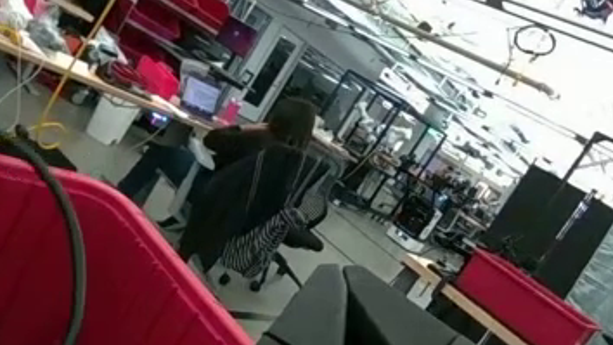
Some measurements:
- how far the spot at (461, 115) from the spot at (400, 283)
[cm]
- ~286.7cm
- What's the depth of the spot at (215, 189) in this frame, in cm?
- ~263.8cm
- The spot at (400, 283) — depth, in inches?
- ~107.5in
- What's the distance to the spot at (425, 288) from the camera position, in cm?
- ~271.6cm
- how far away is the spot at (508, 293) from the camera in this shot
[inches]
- ~97.4in
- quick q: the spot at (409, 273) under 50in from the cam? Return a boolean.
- false
